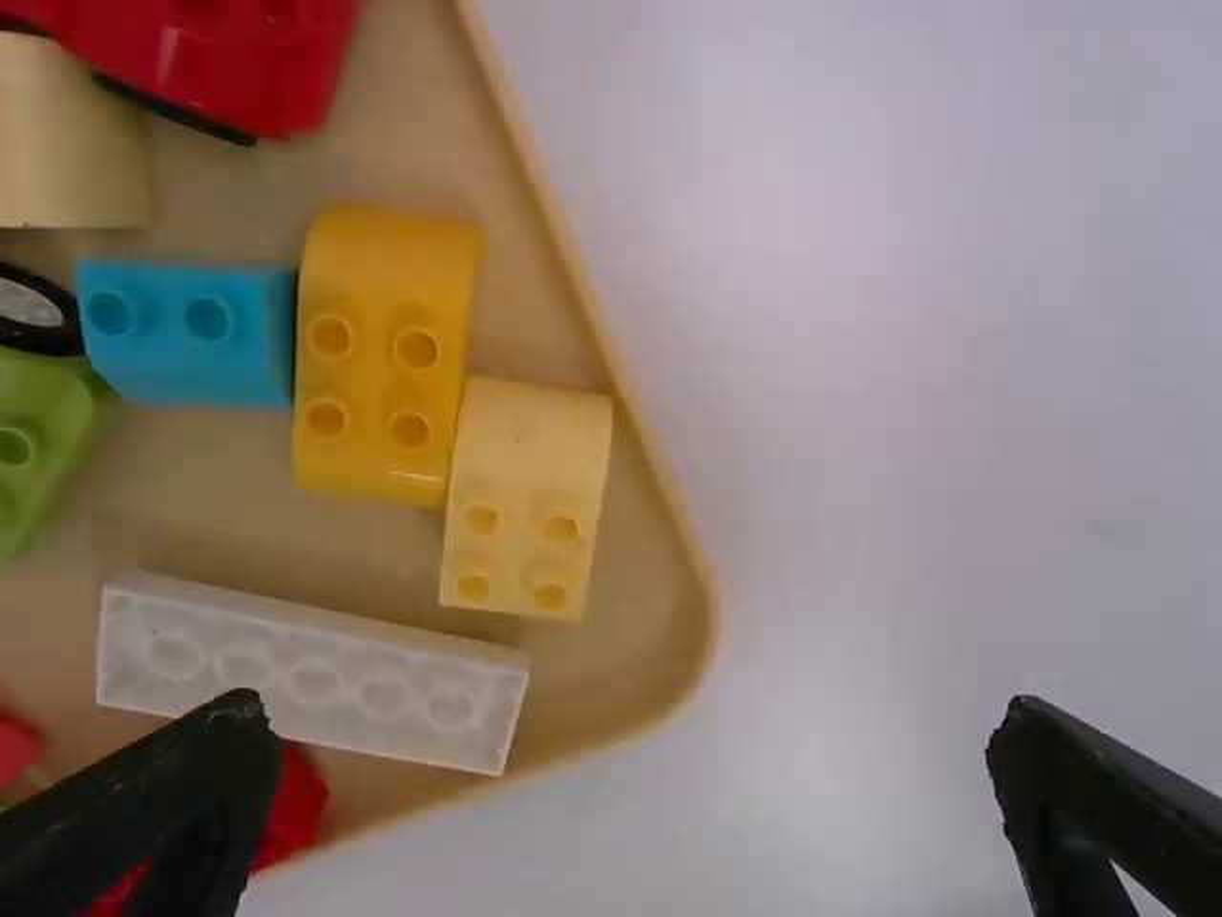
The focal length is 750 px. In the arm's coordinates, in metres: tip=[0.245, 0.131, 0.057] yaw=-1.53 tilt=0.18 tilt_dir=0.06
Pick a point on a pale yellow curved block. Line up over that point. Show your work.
Pale yellow curved block: pixel (529, 505)
Spot straight below the gripper: (631, 511)
Error right in the image ≈ -0.021 m
Error up in the image ≈ 0.009 m
Image right, in the arm's axes = (cos(yaw), sin(yaw)) = (cos(-1.53), sin(-1.53)) = (0.041, -0.999)
Image up, in the arm's axes = (-sin(yaw), cos(yaw)) = (0.999, 0.041)
Move = error right · image right + error up · image up = -0.021 · (0.041, -0.999) + 0.009 · (0.999, 0.041) = (0.008, 0.021) m
New position = tip + move = (0.245, 0.131) + (0.008, 0.021) = (0.253, 0.152) m
Distance to move = √(0.008² + 0.021²) = 0.022 m
Lined up already (within 0.02 m)? 0.022 ≥ 0.02, so no
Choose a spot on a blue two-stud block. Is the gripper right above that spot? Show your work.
Blue two-stud block: pixel (184, 331)
Spot straight below the gripper: (631, 511)
Error right in the image ≈ -0.078 m
Error up in the image ≈ 0.047 m
Image right, in the arm's axes = (cos(yaw), sin(yaw)) = (cos(-1.53), sin(-1.53)) = (0.041, -0.999)
Image up, in the arm's axes = (-sin(yaw), cos(yaw)) = (0.999, 0.041)
Move = error right · image right + error up · image up = -0.078 · (0.041, -0.999) + 0.047 · (0.999, 0.041) = (0.044, 0.080) m
New position = tip + move = (0.245, 0.131) + (0.044, 0.080) = (0.289, 0.211) m
Distance to move = √(0.044² + 0.080²) = 0.091 m
Lined up (within 0.02 m)? 0.091 ≥ 0.02, so no
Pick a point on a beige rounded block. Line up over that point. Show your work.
Beige rounded block: pixel (75, 134)
Spot straight below the gripper: (631, 511)
Error right in the image ≈ -0.100 m
Error up in the image ≈ 0.081 m
Image right, in the arm's axes = (cos(yaw), sin(yaw)) = (cos(-1.53), sin(-1.53)) = (0.041, -0.999)
Image up, in the arm's axes = (-sin(yaw), cos(yaw)) = (0.999, 0.041)
Move = error right · image right + error up · image up = -0.100 · (0.041, -0.999) + 0.081 · (0.999, 0.041) = (0.077, 0.103) m
New position = tip + move = (0.245, 0.131) + (0.077, 0.103) = (0.322, 0.234) m
Distance to move = √(0.077² + 0.103²) = 0.129 m
Lined up already (within 0.02 m)? 0.129 ≥ 0.02, so no
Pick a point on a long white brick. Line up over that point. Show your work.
Long white brick: pixel (316, 669)
Spot straight below the gripper: (631, 511)
Error right in the image ≈ -0.073 m
Error up in the image ≈ -0.034 m
Image right, in the arm's axes = (cos(yaw), sin(yaw)) = (cos(-1.53), sin(-1.53)) = (0.041, -0.999)
Image up, in the arm's axes = (-sin(yaw), cos(yaw)) = (0.999, 0.041)
Move = error right · image right + error up · image up = -0.073 · (0.041, -0.999) + (-0.034) · (0.999, 0.041) = (-0.037, 0.072) m
New position = tip + move = (0.245, 0.131) + (-0.037, 0.072) = (0.208, 0.203) m
Distance to move = √((-0.037)² + 0.072²) = 0.081 m
Lined up already (within 0.02 m)? 0.081 ≥ 0.02, so no
